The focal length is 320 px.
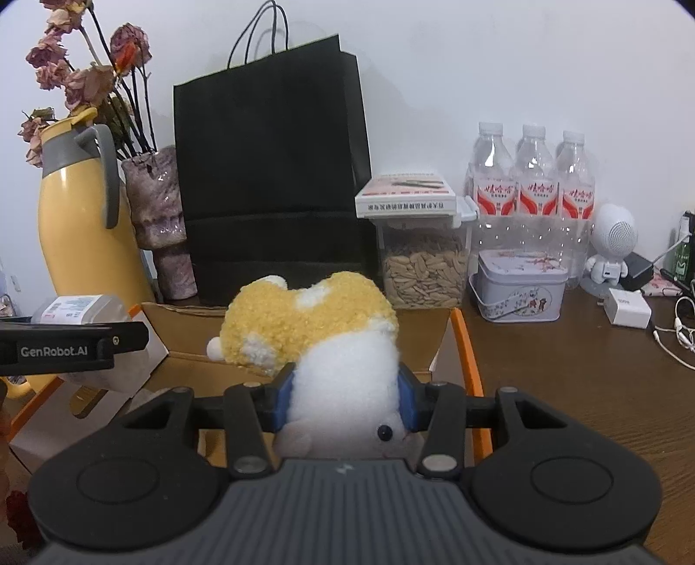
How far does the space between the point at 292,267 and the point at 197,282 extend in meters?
0.164

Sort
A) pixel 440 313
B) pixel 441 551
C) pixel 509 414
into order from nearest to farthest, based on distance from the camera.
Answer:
1. pixel 441 551
2. pixel 509 414
3. pixel 440 313

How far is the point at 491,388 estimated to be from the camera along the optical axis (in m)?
0.260

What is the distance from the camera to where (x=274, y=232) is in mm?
391

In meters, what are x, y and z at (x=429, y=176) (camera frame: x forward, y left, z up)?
(0.400, -0.110, 0.151)

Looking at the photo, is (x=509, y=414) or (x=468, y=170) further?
(x=468, y=170)

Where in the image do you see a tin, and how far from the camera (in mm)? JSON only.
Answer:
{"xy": [521, 287], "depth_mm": 325}

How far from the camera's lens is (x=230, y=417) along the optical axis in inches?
2.90

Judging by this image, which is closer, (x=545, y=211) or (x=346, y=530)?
(x=346, y=530)

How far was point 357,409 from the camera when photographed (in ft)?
0.343

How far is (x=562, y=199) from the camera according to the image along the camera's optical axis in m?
0.349

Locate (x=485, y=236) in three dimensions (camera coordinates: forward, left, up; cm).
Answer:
(39.1, -18.0, 7.0)

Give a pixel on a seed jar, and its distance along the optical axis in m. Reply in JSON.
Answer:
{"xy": [424, 265], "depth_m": 0.357}

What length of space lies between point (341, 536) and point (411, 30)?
1.641ft

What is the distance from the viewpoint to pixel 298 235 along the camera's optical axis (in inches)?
15.09

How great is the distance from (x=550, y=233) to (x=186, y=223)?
504mm

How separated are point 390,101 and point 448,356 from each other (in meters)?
0.347

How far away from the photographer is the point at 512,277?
323 mm

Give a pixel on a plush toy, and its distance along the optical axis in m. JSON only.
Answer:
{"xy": [322, 330], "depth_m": 0.144}

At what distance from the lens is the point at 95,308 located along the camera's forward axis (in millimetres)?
154

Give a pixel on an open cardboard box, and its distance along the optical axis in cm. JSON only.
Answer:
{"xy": [439, 330], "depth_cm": 26.2}

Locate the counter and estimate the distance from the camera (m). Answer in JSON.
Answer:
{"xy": [587, 383], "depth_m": 0.237}
